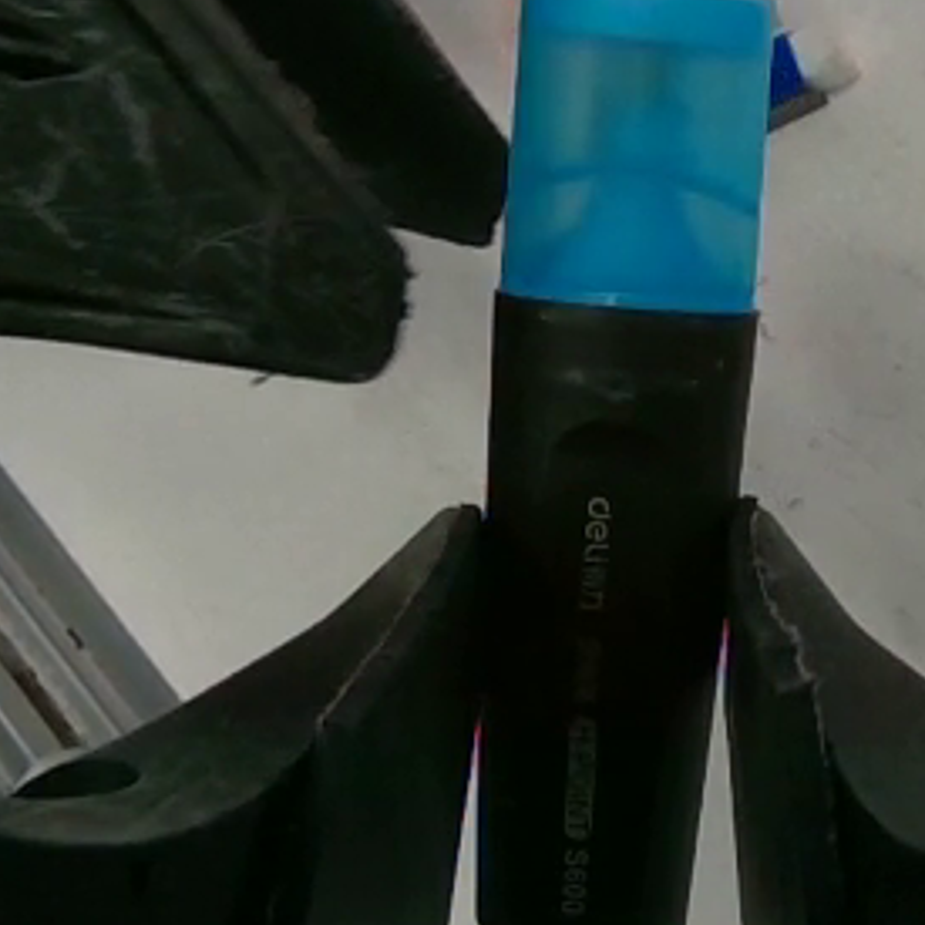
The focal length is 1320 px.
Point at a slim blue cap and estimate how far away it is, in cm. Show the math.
Pixel: (637, 176)
Edges: (511, 136), (766, 154)
Size in the image = √((766 − 511)² + (154 − 136)²) = 256 px
Real size ≈ 2.6 cm
Depth = focal length × real size / size in the image = 1320 × 2.6 / 256 = 13.4 cm
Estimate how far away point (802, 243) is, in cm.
24.1
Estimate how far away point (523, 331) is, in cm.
13.3
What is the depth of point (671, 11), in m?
0.13
